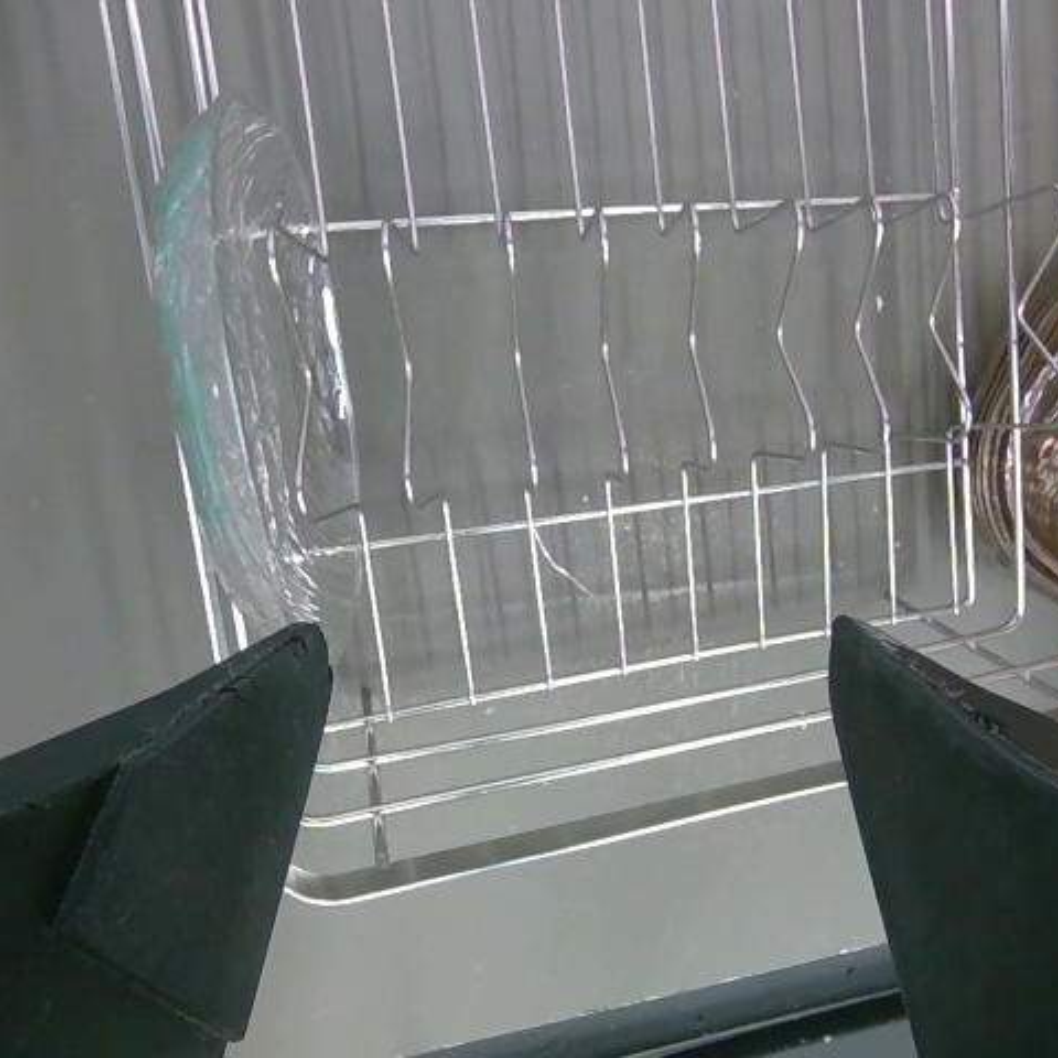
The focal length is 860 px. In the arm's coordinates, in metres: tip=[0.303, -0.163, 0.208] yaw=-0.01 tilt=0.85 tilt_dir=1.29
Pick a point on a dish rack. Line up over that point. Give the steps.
Dish rack: pixel (686, 270)
Spot straight below the gripper: (435, 551)
Gap right in the picture ≈ 0.101 m
Gap up in the picture ≈ 0.111 m
Picture right, in the arm's axes = (cos(yaw), sin(yaw)) = (cos(-0.01), sin(-0.01)) = (1.000, -0.010)
Picture up, in the arm's axes = (-sin(yaw), cos(yaw)) = (0.010, 1.000)
Move = gap right * picture right + gap up * picture up = 0.101 * (1.000, -0.010) + 0.111 * (0.010, 1.000) = (0.102, 0.110) m
Target = tip + move = (0.303, -0.163) + (0.102, 0.110) = (0.405, -0.053) m
Length of the move = sqrt(0.102^2 + 0.110^2) = 0.150 m
Lined up to begin with (within 0.02 m)? 0.150 >= 0.02, so no
